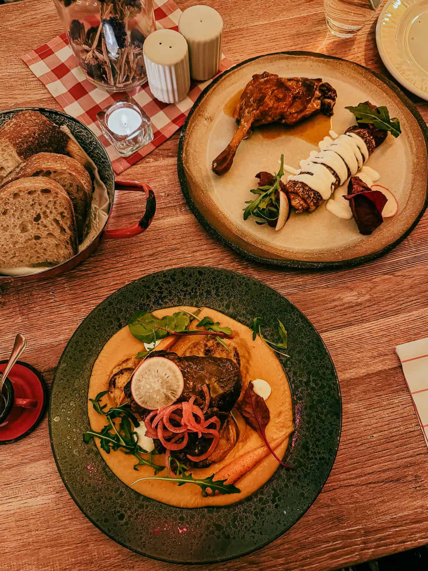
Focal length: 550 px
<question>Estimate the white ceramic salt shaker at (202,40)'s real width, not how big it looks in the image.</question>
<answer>3.7cm</answer>
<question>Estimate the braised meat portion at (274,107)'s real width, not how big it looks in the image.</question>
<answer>6.3cm</answer>
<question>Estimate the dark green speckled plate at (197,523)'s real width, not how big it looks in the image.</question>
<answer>26.8cm</answer>
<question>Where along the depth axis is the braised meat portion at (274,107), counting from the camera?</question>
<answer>60.3cm</answer>
